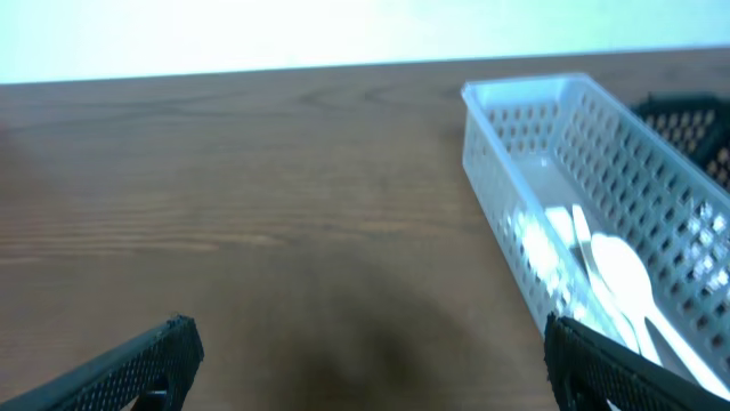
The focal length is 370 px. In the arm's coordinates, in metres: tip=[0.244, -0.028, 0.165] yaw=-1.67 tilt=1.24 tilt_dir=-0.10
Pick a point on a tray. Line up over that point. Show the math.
Tray: at (561, 148)
Going straight down, the gripper lands: below the image
Gap right in the image: about 0.209 m
Gap up in the image: about 0.282 m
Image right, in the arm's axes = (cos(yaw), sin(yaw)) = (cos(-1.67), sin(-1.67)) = (-0.099, -0.995)
Image up, in the arm's axes = (-sin(yaw), cos(yaw)) = (0.995, -0.099)
Move = gap right * image right + gap up * image up = 0.209 * (-0.099, -0.995) + 0.282 * (0.995, -0.099) = (0.260, -0.236) m
New position = tip + move = (0.244, -0.028) + (0.260, -0.236) = (0.504, -0.264) m
Distance to move = sqrt(0.260^2 + (-0.236)^2) = 0.351 m
Lined up before the move (within 0.02 m)? 0.351 >= 0.02, so no
